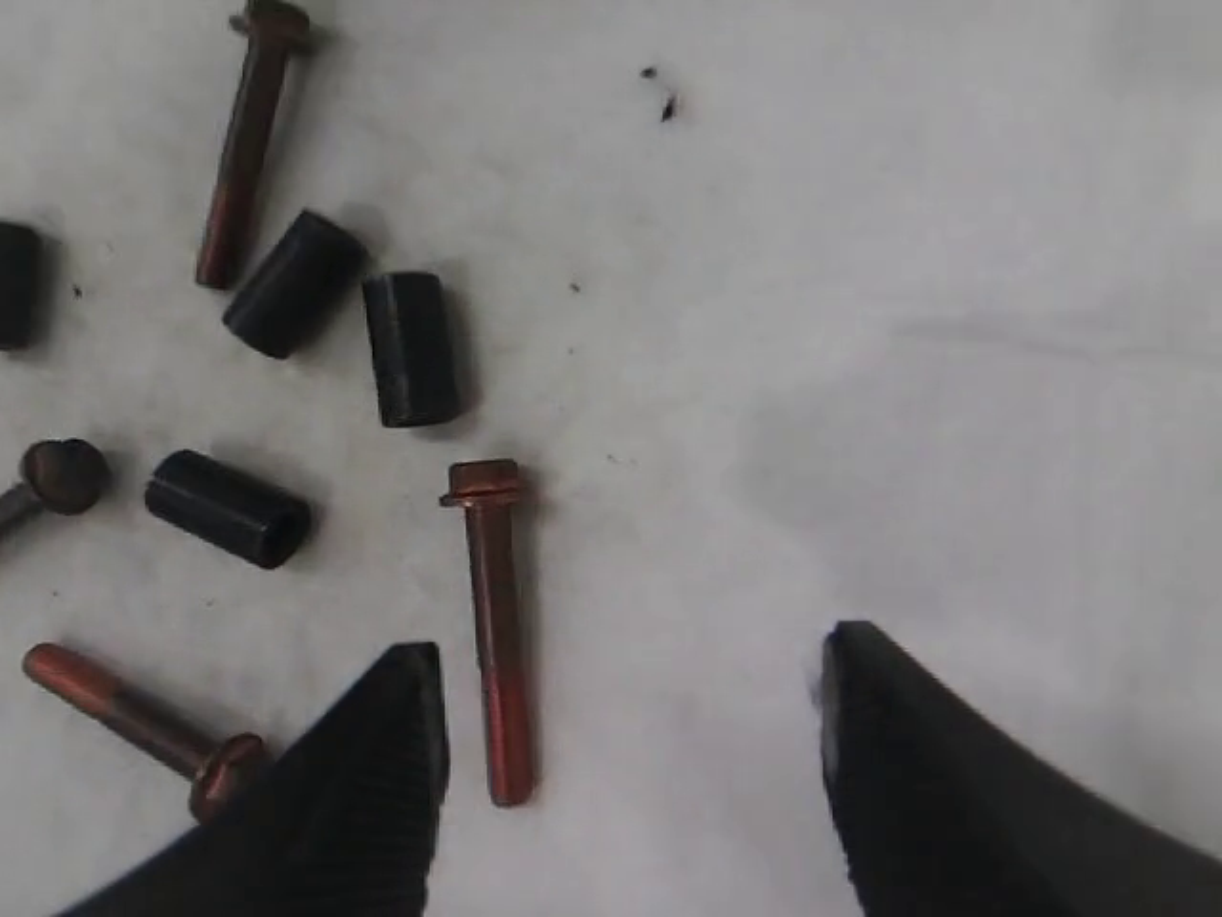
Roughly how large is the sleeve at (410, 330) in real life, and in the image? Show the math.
True size ≈ 3.6 cm
Edges: (403, 272), (424, 426)
Size in pixels = √((424 − 403)² + (426 − 272)²) = 155 px
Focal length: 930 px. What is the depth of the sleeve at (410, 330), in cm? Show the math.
Distance = focal length × true size / size in pixels = 930 × 3.6 / 155 = 21.6 cm
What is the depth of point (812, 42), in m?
0.212
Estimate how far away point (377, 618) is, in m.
0.227
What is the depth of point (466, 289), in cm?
22.8
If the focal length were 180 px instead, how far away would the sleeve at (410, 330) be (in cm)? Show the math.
Distance = focal length × true size / size in pixels = 180 × 3.6 / 155 = 4.2 cm
